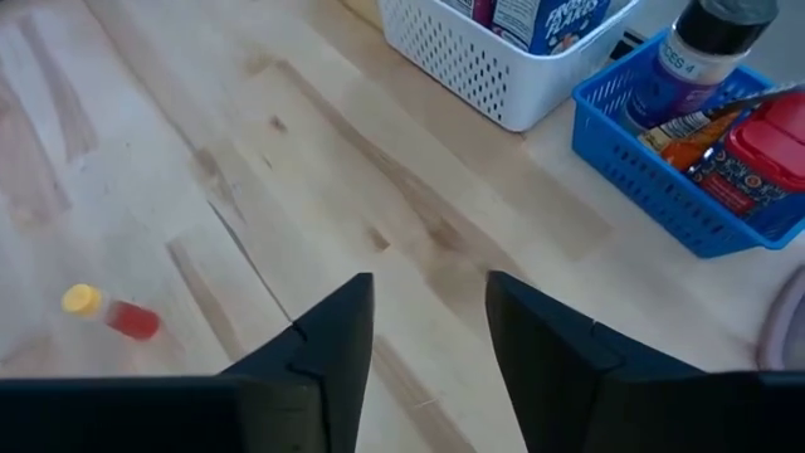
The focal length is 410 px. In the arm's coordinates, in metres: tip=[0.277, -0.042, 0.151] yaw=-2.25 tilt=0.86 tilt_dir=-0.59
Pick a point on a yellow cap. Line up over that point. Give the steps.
Yellow cap: pixel (81, 300)
Where the gripper would land: (446, 380)
Gap right in the picture ≈ -0.196 m
Gap up in the picture ≈ 0.034 m
Picture right, in the arm's axes = (cos(yaw), sin(yaw)) = (cos(-2.25), sin(-2.25)) = (-0.628, -0.778)
Picture up, in the arm's axes = (-sin(yaw), cos(yaw)) = (0.778, -0.628)
Move = gap right × picture right + gap up × picture up = -0.196 × (-0.628, -0.778) + 0.034 × (0.778, -0.628) = (0.150, 0.131) m
New position = tip + move = (0.277, -0.042) + (0.150, 0.131) = (0.427, 0.089) m
Distance to move = √(0.150² + 0.131²) = 0.199 m
Lined up to begin with (within 0.02 m)? 0.199 ≥ 0.02, so no
